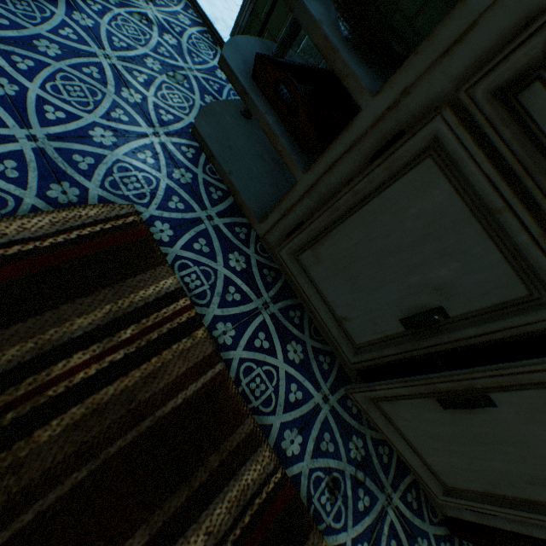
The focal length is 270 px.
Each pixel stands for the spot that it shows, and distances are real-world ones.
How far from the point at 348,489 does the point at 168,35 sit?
2.37 metres

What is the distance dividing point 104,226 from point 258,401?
776 millimetres

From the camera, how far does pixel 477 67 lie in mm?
563

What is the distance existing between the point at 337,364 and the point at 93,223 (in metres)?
1.08

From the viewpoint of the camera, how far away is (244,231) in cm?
124

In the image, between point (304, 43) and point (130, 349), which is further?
point (304, 43)

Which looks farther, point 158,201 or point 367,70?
point 158,201

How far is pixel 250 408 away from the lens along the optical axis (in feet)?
3.01

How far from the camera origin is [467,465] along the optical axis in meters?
0.87

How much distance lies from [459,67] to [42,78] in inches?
53.4

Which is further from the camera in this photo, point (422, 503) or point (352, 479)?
point (422, 503)

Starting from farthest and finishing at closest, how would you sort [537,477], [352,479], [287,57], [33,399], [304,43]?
[304,43] > [287,57] > [352,479] > [537,477] > [33,399]

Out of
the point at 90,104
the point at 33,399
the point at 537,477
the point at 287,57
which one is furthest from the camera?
the point at 287,57

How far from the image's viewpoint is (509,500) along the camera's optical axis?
845 mm

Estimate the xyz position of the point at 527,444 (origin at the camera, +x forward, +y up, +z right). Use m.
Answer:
(0.72, -0.45, 0.67)

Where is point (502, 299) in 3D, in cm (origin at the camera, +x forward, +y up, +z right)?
(68, -6, 57)

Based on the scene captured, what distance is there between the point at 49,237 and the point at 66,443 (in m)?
0.55

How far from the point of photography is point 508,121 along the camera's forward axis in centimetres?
55

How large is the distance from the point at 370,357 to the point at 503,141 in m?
0.73

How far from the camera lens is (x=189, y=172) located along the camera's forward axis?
3.97 feet

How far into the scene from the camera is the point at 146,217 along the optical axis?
1005 millimetres

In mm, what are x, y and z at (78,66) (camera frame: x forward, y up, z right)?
(1129, 855, -803)

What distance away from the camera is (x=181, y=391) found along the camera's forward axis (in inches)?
31.2
